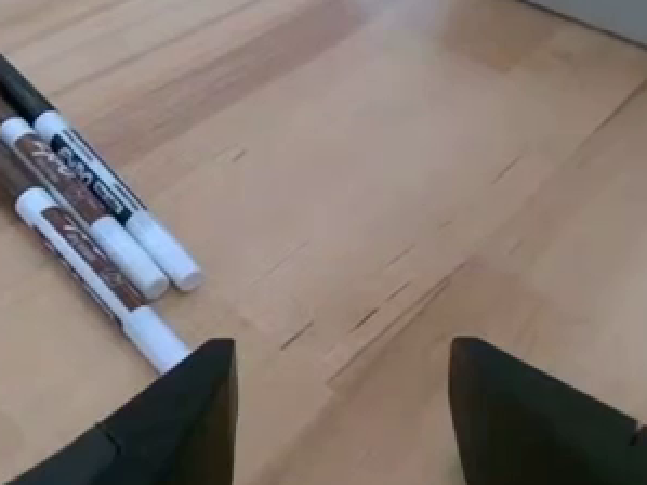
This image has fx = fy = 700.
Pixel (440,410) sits 7.7 inches from the camera.
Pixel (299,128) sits 10.7 inches from the camera.
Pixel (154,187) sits 9.5 inches from the camera.
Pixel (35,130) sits 9.5 inches from the camera.
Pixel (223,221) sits 9.2 inches from the camera.
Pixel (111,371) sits 7.4 inches from the camera.
